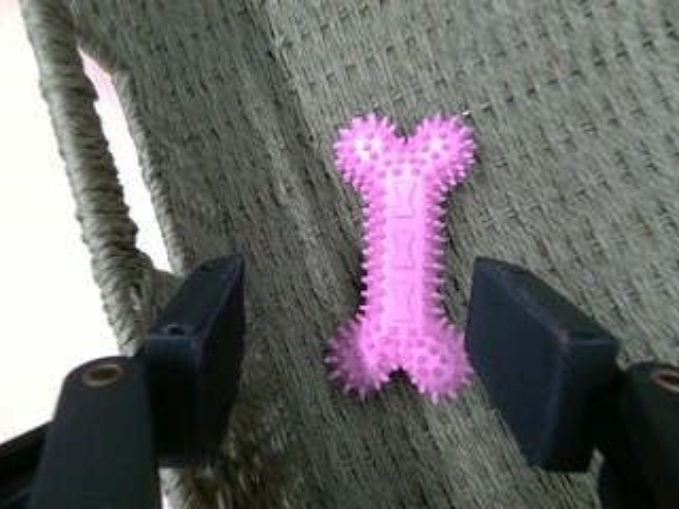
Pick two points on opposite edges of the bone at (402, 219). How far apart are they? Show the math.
Physical size ~ 9.4 cm
Endpoints: (399, 369), (404, 136)
Apparent size = sqrt((404 - 399)**2 + (369 - 136)**2) = 233 px
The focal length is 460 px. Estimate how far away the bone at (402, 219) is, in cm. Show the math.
Distance = focal length * physical size / apparent size = 460 * 9.4 / 233 = 18.6 cm
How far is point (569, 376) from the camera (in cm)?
6.9
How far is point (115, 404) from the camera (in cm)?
6.2
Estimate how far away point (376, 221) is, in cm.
18.8
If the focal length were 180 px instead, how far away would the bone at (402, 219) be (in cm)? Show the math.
Distance = focal length * physical size / apparent size = 180 * 9.4 / 233 = 7.3 cm
